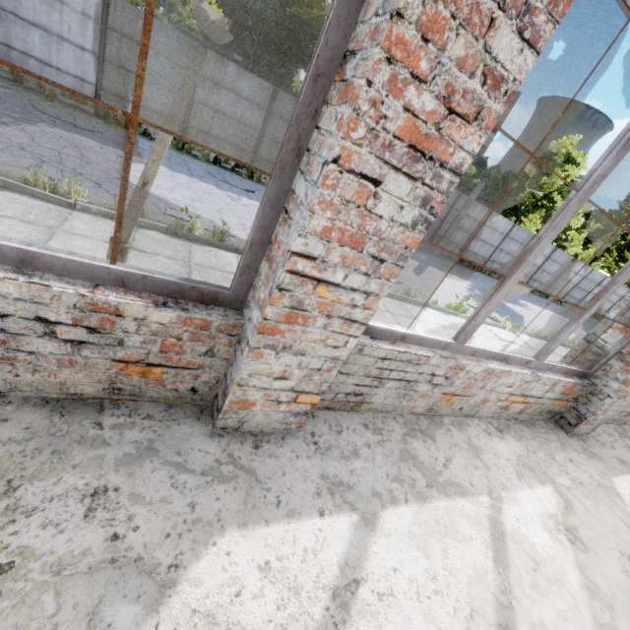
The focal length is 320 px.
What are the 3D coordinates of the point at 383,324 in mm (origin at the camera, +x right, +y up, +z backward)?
(508, -69, -2338)

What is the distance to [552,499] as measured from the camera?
284cm

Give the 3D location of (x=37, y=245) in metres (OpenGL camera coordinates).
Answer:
(-1.23, 0.31, -1.40)

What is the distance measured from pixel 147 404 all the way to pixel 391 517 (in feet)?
5.47

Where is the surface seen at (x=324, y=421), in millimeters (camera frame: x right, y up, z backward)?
(71, -816, -2406)

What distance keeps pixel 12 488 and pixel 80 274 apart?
37.4 inches

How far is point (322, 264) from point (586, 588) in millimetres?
2924

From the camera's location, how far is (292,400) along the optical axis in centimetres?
199

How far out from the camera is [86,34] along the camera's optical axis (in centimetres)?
1079

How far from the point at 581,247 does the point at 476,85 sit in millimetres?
39245

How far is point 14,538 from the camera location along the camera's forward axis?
1.21 metres

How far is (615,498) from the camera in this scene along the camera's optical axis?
3.31m

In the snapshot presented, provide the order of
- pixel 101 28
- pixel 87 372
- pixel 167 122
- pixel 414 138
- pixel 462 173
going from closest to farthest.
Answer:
pixel 414 138 → pixel 462 173 → pixel 87 372 → pixel 167 122 → pixel 101 28

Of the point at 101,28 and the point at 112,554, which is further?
the point at 101,28

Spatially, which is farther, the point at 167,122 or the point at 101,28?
the point at 101,28

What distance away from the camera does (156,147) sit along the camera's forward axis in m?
2.62

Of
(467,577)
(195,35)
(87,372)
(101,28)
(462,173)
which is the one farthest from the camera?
(195,35)

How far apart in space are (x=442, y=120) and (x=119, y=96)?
15.4 metres

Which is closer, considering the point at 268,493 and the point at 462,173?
the point at 462,173

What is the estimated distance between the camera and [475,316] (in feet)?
8.46

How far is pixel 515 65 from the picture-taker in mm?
1179

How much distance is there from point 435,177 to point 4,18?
642 inches

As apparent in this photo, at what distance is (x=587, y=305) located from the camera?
3020mm
